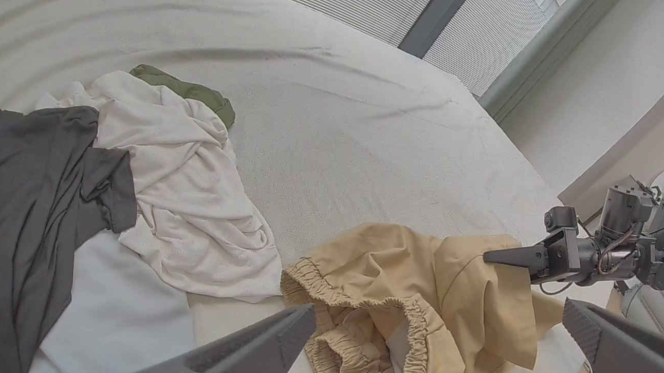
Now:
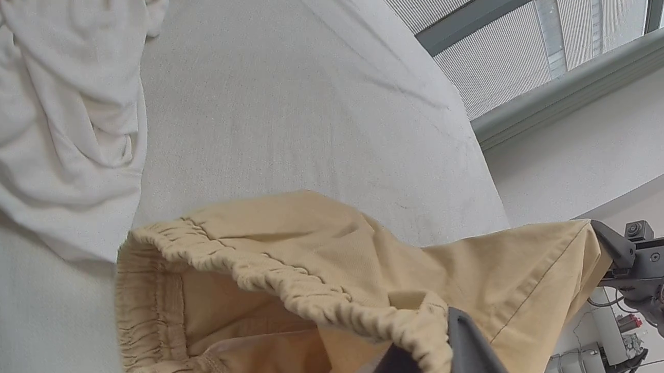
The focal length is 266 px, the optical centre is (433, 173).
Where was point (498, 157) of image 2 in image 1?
[517, 121]
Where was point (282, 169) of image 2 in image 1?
[346, 211]
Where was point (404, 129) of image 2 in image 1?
[416, 143]
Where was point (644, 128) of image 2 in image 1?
[643, 43]
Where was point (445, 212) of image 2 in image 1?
[470, 195]
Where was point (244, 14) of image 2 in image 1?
[274, 120]
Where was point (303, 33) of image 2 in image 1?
[316, 110]
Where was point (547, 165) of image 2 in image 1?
[564, 112]
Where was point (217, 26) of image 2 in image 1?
[264, 138]
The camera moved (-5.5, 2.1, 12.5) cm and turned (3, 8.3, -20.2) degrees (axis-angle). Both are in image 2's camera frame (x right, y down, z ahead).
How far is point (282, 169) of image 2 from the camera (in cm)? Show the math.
In image 1: (346, 211)
Lens distortion: too large to triangulate
Depth ≈ 22.6 cm
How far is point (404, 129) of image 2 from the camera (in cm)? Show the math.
In image 1: (416, 143)
Lens distortion: small
Without the rotation = (416, 143) rotated by (-3, -8.3, 20.2) degrees = (387, 146)
Parallax in x = 387 − 404 = -17 px
Pixels from centre = 387 − 433 = -46 px
Depth = (focal length × move right − pixels from centre × move ahead) / parallax = (266 × (-5.5) − (-46) × 12.5) / (-17) = (-1463 − (-575)) / (-17) = -888 / (-17) = 52.2 cm
